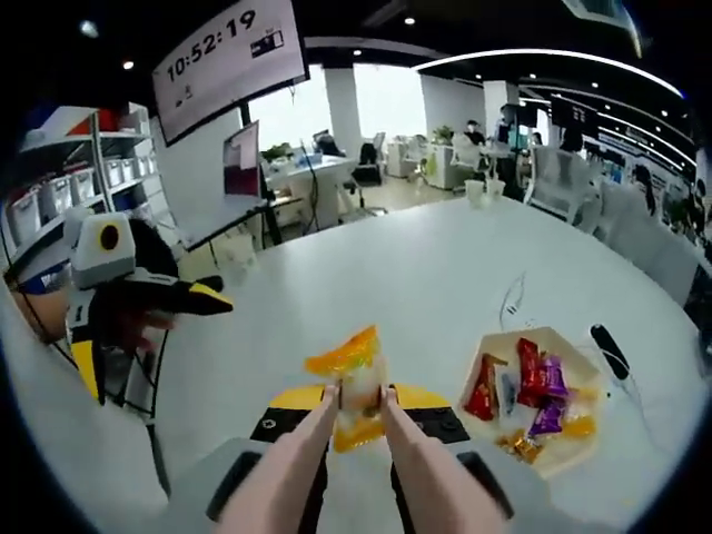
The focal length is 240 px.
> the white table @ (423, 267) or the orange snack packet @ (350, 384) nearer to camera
the orange snack packet
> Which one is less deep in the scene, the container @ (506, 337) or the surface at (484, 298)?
the container @ (506, 337)
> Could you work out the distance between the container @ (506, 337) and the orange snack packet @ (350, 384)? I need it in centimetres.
around 24.7 cm
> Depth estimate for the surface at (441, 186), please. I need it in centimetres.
around 350.1 cm
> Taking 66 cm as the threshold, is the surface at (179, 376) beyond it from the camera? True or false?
false
